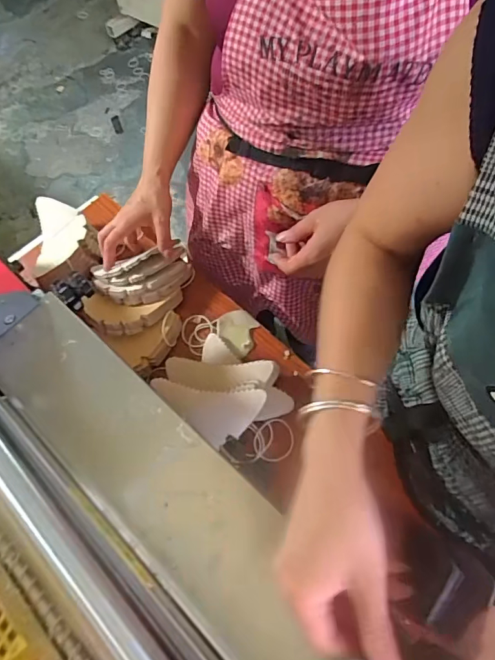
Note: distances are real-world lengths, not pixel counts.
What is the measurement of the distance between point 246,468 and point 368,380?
0.323 m

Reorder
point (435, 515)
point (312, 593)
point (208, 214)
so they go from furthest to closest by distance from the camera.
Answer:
point (208, 214), point (435, 515), point (312, 593)

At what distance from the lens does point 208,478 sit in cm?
42.7

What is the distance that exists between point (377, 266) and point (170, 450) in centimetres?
24.9

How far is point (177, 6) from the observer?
52.4cm

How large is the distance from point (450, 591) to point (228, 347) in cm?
37.5

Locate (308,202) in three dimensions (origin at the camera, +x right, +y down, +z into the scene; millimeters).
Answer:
(74, -158, 526)

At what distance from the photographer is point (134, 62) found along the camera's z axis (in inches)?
91.09

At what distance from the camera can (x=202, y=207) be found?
66.0cm

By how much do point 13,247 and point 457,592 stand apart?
186.7cm

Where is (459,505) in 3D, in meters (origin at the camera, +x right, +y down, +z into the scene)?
(0.199, 0.159, 0.454)

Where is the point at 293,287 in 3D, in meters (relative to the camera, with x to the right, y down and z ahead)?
(0.071, -0.072, 0.696)

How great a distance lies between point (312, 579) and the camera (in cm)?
30.4

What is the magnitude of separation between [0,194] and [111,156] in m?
0.534

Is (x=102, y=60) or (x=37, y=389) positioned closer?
(x=37, y=389)

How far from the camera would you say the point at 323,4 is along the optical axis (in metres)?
0.338

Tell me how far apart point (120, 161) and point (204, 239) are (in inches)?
59.44

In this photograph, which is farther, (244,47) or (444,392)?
(244,47)

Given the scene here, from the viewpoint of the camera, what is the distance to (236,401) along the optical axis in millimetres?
570

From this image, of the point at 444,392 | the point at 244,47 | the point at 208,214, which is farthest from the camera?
the point at 208,214

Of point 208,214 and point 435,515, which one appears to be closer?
point 435,515

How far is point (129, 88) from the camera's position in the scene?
223.8 centimetres

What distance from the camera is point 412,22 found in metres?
0.340
